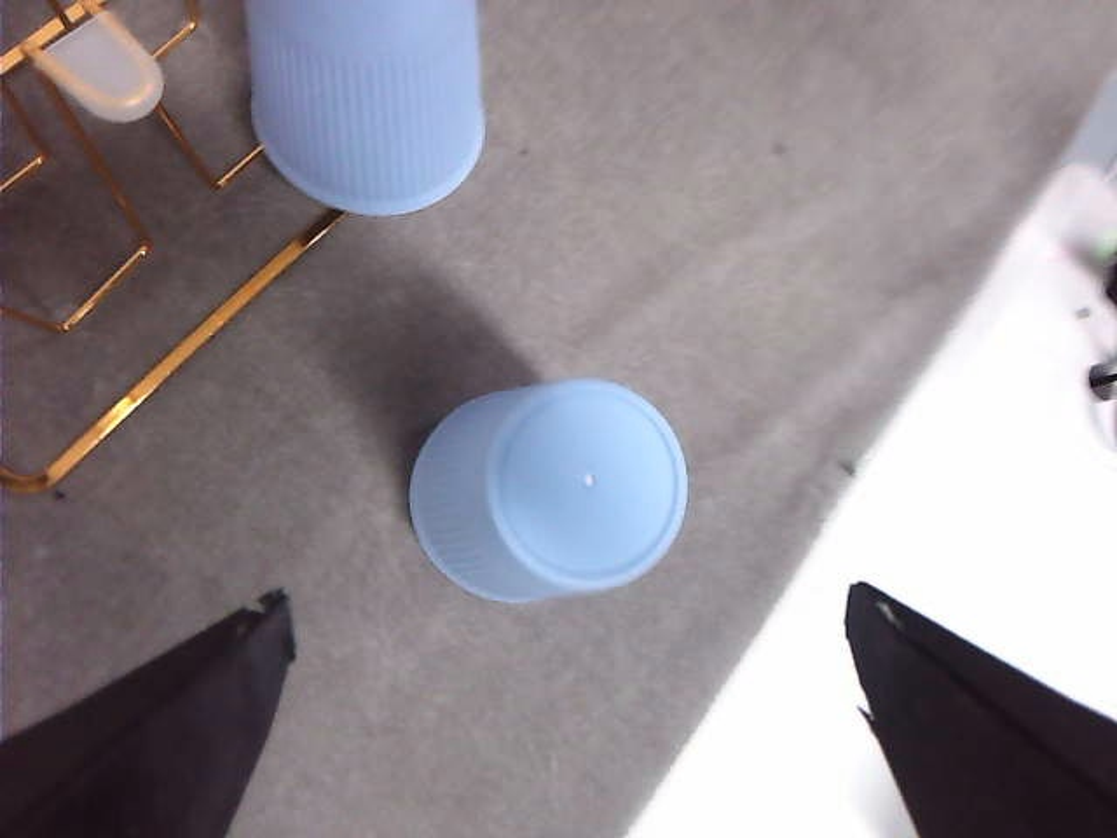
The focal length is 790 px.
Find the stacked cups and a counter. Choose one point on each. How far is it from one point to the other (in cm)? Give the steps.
Stacked cups: at (548, 491), depth ≈ 21.0 cm
Counter: at (733, 226), depth ≈ 38.6 cm
Gap in the image plane ≈ 14.2 cm
Depth gap = 38.6 − 21.0 = 17.6 cm
Straight-line distance = √(gap in the image plane² + depth gap²) = √(14.2² + 17.6²) = 22.6 cm
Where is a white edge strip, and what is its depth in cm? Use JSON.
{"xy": [979, 524], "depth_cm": 39.5}
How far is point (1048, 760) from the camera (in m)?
0.077
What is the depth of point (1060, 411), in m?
0.417
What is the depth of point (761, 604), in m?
0.361
